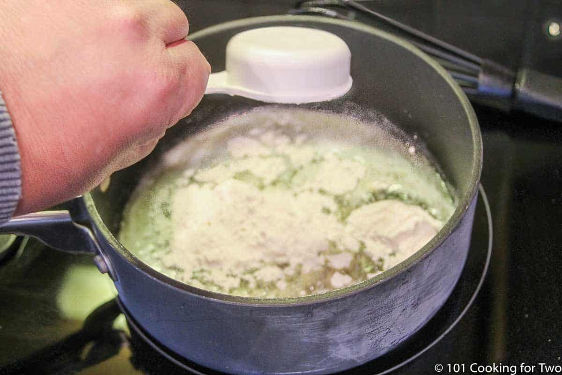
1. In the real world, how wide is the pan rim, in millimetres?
~175 mm
